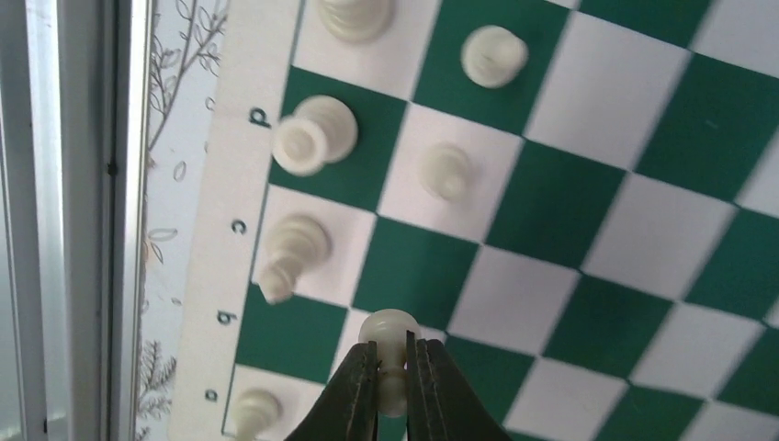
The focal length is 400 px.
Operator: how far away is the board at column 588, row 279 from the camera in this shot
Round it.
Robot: The depth is 14 centimetres.
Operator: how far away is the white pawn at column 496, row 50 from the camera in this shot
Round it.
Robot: It's roughly 11 centimetres from the lens.
